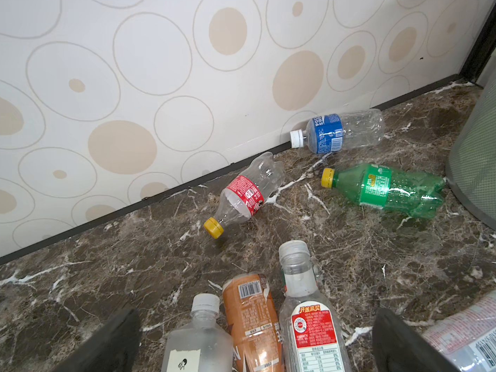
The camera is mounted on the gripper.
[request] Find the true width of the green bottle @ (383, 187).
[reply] 57 mm
